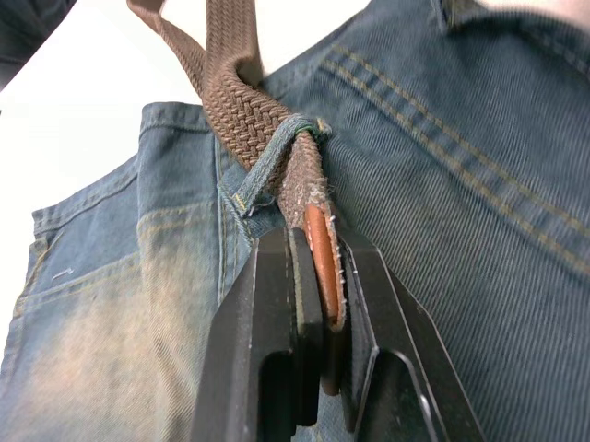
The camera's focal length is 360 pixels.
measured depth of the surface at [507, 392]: 87 mm
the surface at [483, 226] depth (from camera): 104 mm
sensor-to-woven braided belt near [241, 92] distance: 144 mm
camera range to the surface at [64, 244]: 224 mm
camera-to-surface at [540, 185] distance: 99 mm
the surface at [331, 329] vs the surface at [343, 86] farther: The surface at [343, 86]
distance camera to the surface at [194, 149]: 168 mm
